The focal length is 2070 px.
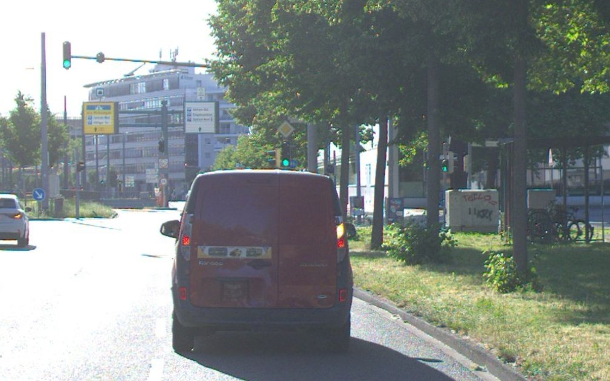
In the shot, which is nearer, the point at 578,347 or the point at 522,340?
the point at 578,347

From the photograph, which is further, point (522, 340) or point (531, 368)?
point (522, 340)

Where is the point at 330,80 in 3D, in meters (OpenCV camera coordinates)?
(0.62, -2.72, 51.21)

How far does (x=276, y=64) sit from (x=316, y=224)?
37.4 m

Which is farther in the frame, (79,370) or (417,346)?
(417,346)

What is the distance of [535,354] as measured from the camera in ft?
61.1

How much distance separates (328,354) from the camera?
20.9m

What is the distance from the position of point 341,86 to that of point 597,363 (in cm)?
3395

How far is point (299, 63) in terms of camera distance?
1914 inches

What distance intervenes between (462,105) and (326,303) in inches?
1128

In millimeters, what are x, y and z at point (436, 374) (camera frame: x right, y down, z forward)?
(1216, 1679, 19022)

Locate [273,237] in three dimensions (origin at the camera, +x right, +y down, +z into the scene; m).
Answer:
(-0.29, 0.44, 19.25)

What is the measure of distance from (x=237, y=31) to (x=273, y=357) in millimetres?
37019

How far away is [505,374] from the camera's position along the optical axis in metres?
18.7

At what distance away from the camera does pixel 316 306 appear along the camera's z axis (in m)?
19.2

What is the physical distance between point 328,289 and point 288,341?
3.17 ft

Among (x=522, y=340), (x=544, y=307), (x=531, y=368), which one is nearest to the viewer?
(x=531, y=368)

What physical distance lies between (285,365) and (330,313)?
0.79 m

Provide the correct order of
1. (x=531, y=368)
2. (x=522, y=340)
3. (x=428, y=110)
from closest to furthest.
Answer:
1. (x=531, y=368)
2. (x=522, y=340)
3. (x=428, y=110)

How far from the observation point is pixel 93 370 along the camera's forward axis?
18705 millimetres

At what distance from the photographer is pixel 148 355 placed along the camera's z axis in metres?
20.4

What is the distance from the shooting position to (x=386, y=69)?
4491 centimetres

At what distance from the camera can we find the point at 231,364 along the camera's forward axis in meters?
19.7
